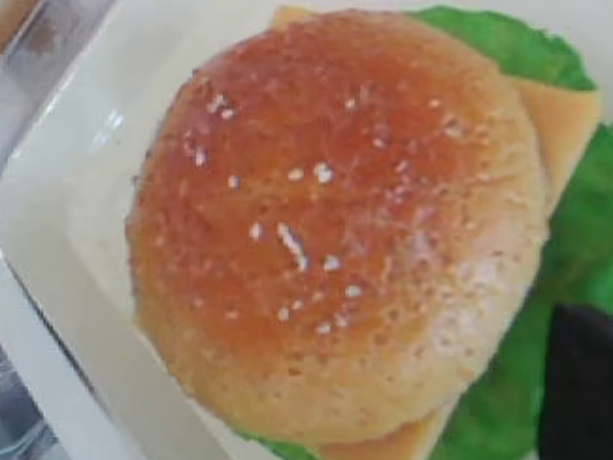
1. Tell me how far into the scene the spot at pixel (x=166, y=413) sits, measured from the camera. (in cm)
27.3 cm
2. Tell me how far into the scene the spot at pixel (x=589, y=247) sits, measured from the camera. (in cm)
19.6 cm
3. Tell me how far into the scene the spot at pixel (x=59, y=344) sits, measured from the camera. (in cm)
28.3 cm
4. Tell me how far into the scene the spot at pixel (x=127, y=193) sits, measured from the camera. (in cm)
30.9 cm
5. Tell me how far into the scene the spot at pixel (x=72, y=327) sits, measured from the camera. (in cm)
28.6 cm
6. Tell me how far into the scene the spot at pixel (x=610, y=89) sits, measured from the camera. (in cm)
23.0 cm
